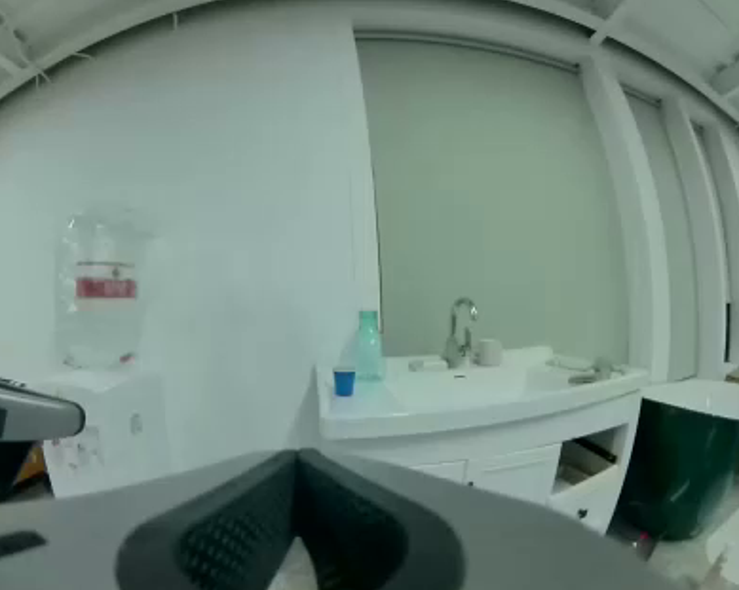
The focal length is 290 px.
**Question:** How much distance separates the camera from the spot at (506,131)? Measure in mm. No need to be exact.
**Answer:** 1467 mm

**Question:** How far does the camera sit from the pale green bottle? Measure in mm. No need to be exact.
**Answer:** 953 mm

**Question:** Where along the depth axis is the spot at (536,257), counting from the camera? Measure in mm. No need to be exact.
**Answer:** 1439 mm

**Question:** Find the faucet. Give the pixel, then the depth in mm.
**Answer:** (458,329), 1095 mm

